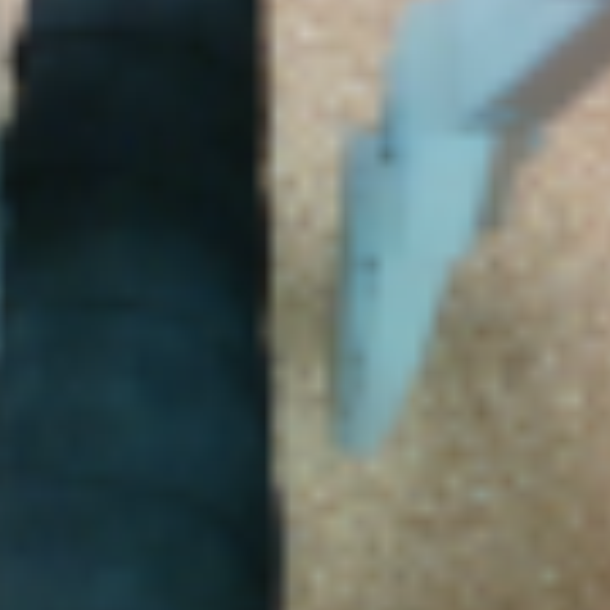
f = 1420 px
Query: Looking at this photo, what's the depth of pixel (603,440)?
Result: approx. 29.7 centimetres
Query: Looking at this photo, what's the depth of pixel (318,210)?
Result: approx. 33.8 centimetres
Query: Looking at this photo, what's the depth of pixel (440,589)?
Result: approx. 28.5 centimetres
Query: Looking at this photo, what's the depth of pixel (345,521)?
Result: approx. 29.6 centimetres
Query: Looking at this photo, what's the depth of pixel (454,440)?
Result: approx. 30.3 centimetres
